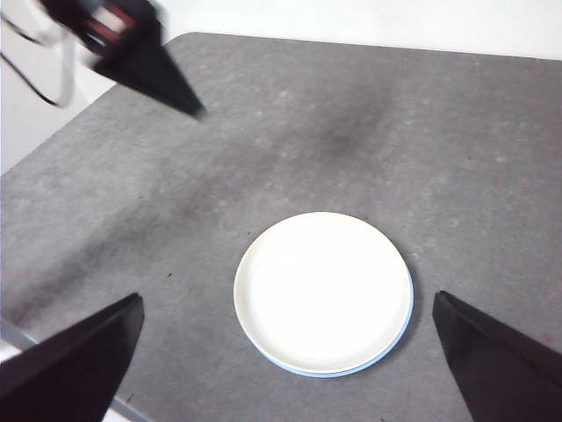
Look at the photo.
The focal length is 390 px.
how far from the white plate at pixel <324, 291> are the gripper tips right now
Give it in metres.
Answer: about 0.365 m
Would moving the gripper 0.4 m in its pointing direction leave it still before the blue plate at pixel <391, 347>?
Answer: no
Determine the left-right offset of the blue plate at pixel <391, 347> from the fingertips. Give it in metres.
Answer: right by 0.105 m
